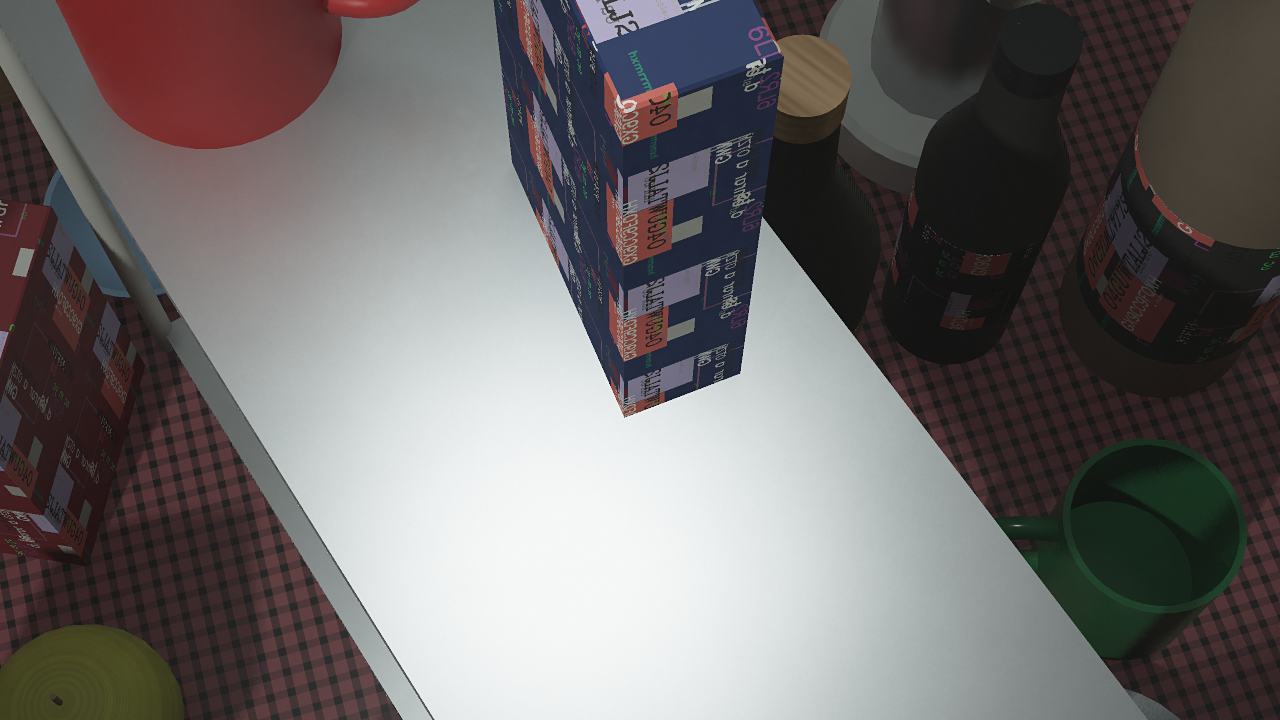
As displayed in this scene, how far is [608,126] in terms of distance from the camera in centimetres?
41.5

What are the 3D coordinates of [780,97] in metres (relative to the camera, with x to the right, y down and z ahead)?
(0.044, -0.082, 0.610)

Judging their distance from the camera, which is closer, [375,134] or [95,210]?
[375,134]

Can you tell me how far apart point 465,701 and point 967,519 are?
14.7 cm

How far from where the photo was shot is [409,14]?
1.986 feet

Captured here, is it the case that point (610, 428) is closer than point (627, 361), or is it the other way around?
point (627, 361)

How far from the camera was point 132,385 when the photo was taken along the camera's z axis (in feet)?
2.90

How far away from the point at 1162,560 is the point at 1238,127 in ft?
0.80

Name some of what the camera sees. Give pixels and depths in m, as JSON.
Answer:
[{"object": "mug", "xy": [1137, 544], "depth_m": 0.864}, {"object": "box", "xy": [646, 173], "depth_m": 0.423}]

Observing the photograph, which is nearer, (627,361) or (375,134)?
(627,361)

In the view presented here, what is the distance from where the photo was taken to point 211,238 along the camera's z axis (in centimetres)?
57.5

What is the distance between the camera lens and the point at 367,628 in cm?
83.5

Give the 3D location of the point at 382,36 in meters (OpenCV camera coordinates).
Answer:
(-0.080, -0.100, 0.602)

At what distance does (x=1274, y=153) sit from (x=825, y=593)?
0.27 meters

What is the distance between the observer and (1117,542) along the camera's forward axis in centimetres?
86.4

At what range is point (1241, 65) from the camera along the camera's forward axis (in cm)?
67.9

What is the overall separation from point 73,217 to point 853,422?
49.2 centimetres

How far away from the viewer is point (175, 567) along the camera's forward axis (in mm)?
862
